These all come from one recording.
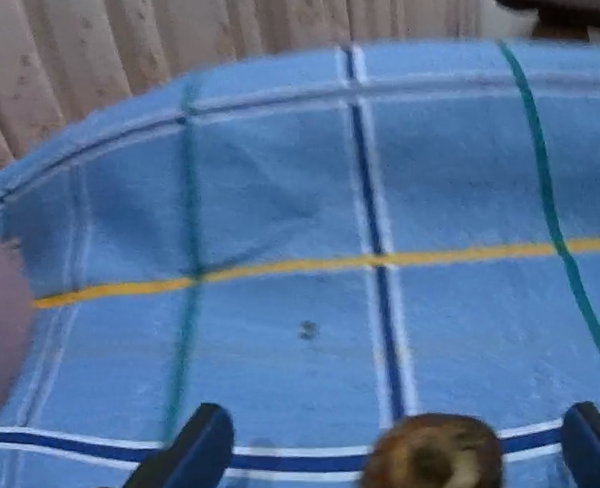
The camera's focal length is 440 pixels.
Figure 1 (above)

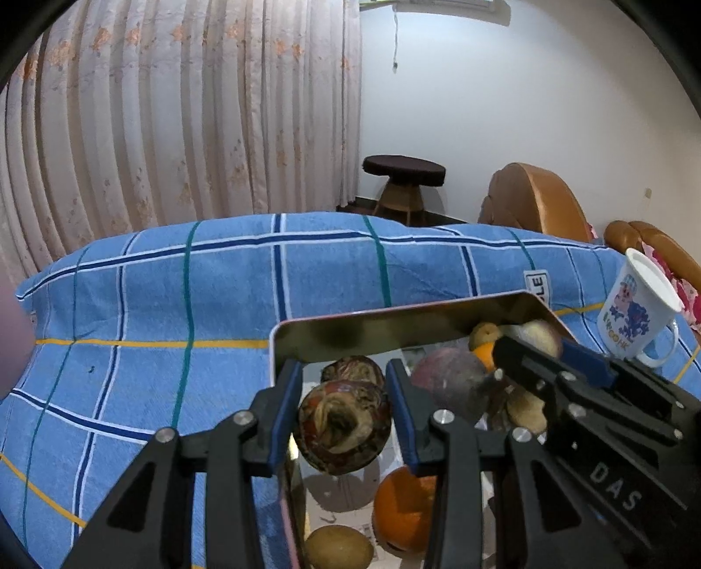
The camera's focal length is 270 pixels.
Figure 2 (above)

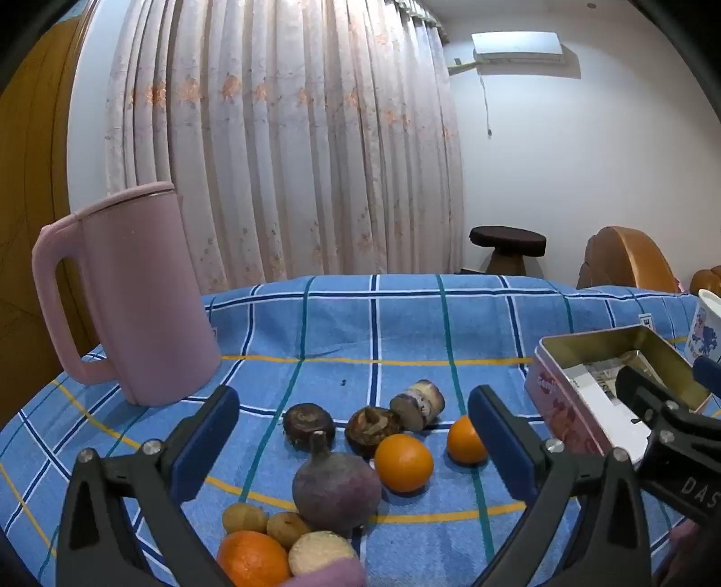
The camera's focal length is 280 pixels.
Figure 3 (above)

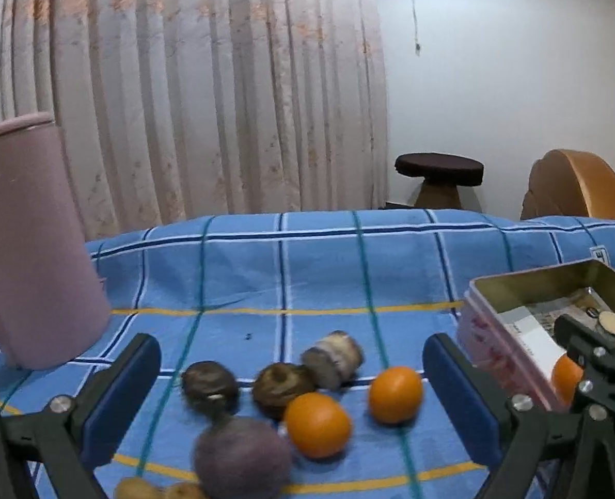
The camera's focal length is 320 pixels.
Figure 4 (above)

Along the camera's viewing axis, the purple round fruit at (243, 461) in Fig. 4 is 11.4 cm out.
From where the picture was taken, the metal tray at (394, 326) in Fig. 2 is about 16.7 cm away.
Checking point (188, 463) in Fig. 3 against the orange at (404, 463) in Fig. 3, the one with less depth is point (188, 463) in Fig. 3.
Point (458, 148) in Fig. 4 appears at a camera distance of 216.1 cm.
